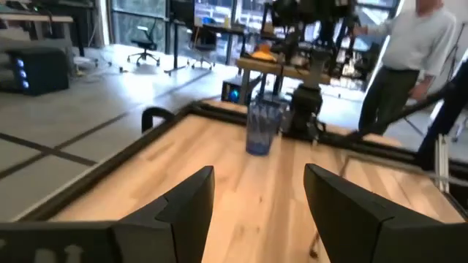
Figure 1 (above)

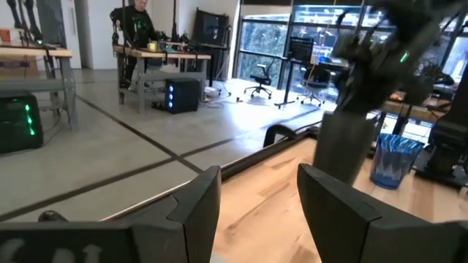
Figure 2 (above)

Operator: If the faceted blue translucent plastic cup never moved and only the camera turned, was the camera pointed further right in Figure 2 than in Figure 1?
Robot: no
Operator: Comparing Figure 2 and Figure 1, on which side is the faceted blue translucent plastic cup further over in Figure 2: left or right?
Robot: right
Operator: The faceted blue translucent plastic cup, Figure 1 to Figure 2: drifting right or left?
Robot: right
